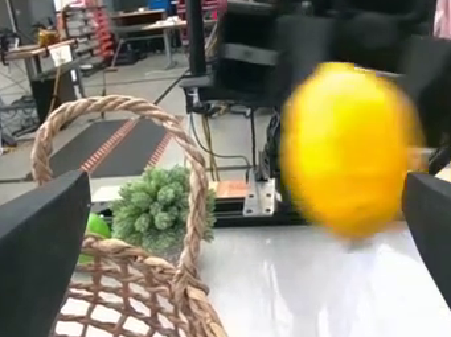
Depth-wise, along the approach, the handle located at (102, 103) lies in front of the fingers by 17.5 centimeters.
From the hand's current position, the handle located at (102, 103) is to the left.
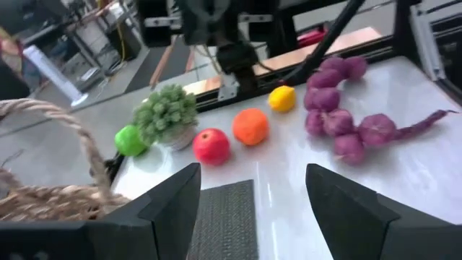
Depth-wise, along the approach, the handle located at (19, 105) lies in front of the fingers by 9.7 centimeters.
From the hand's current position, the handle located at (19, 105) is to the left.
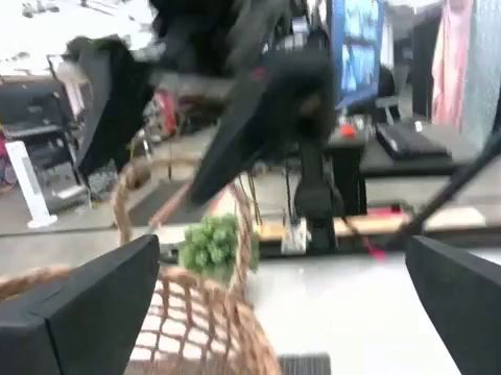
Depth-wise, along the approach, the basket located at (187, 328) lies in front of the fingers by 19.5 centimeters.
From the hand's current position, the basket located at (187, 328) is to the left.
